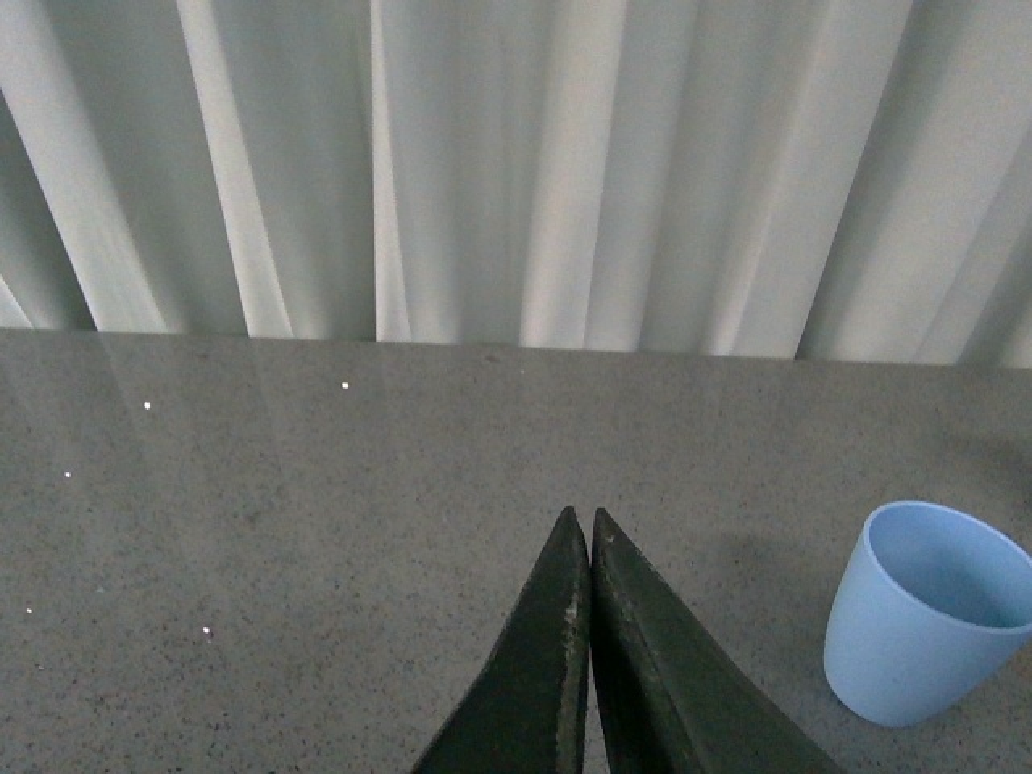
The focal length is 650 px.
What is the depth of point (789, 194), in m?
0.543
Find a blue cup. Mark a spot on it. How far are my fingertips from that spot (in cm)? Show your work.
Where the fingertips would meet: pixel (571, 532), depth ≈ 10.2 cm
Blue cup: pixel (924, 613), depth ≈ 27.3 cm
Ahead = object depth - fingertip depth = 27.3 - 10.2 = 17.1 cm
Right of the fingertips ≈ 16.7 cm
Down from the fingertips ≈ 7.2 cm
Distance = √(ahead² + right² + down²) = √(17.1² + 16.7² + 7.2²) = 25.0 cm
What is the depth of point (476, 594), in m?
0.398
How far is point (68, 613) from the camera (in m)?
0.375
